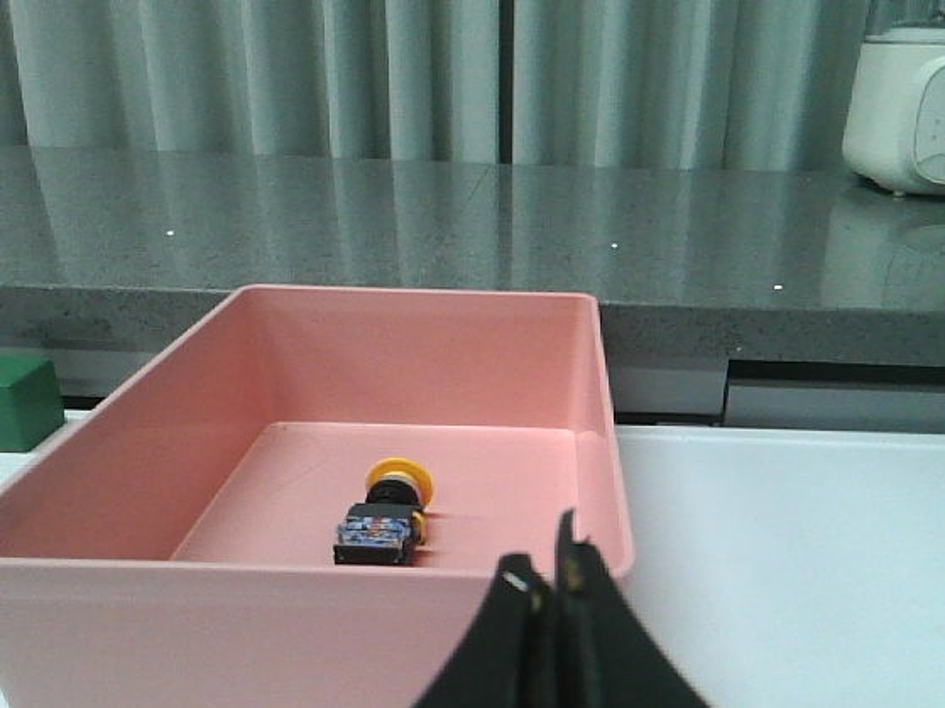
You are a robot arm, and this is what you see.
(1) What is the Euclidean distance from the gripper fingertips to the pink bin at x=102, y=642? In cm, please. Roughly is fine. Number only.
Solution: 24
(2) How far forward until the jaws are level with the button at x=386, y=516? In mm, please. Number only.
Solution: 282
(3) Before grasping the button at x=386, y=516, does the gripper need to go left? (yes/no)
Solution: Yes
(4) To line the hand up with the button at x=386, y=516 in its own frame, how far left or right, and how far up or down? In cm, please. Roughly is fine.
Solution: 8 to the left, 14 down
